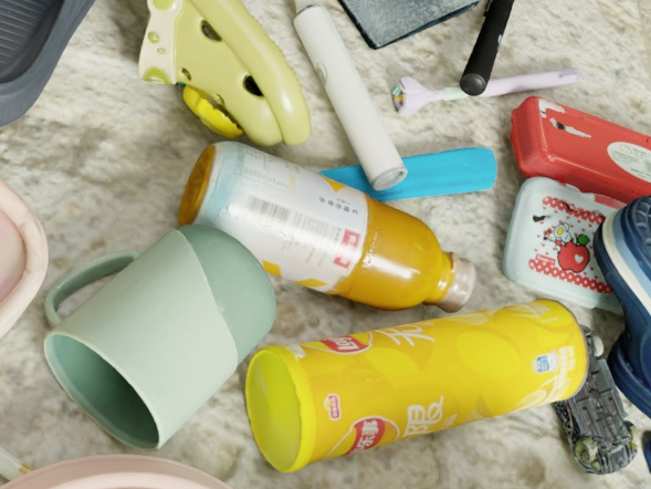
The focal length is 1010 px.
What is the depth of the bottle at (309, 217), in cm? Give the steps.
Edge pixels: (188, 178), (472, 294)
Physical size across the view ≈ 19.1 cm
Size in pixels = sqrt((472 - 188)^2 + (294 - 178)^2) = 307 px
Depth = focal length * physical size / size in pixels = 1010 * 19.1 / 307 = 62.8 cm
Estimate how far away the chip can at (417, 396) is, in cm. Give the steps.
Edge pixels: (247, 416), (583, 328)
Physical size across the view ≈ 21.3 cm
Size in pixels = sqrt((583 - 247)^2 + (416 - 328)^2) = 347 px
Depth = focal length * physical size / size in pixels = 1010 * 21.3 / 347 = 62.0 cm
